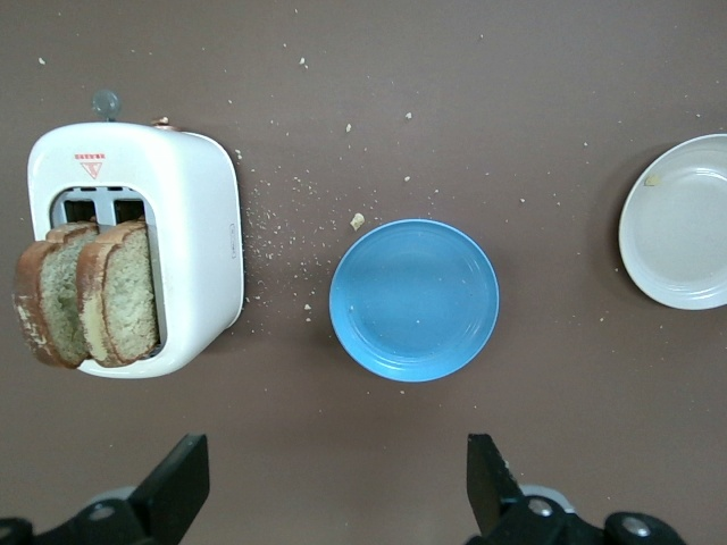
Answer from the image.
<question>Tell me how to nudge the arm so it's aiming right at the slice near [43, 298].</question>
<answer>22.0 centimetres to the left and 3.5 centimetres up.</answer>
<question>Compute the lateral displacement of the white toaster from the center of the fingertips.</question>
<answer>19.5 centimetres to the left.</answer>
<question>Give the horizontal offset in the image from the fingertips to the blue plate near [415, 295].</question>
<answer>6.7 centimetres to the right.</answer>
<question>Is the gripper going to be short of the white toaster even after moving 38 centimetres in the direction it points? Answer yes or no.</question>
<answer>No.</answer>
<question>By how much should the gripper move forward to bring its tips level with the slice near [43, 298]?</question>
<answer>14.9 centimetres.</answer>
<question>Would the gripper still be short of the blue plate after advancing 20 centimetres in the direction it points? Answer yes or no.</question>
<answer>Yes.</answer>
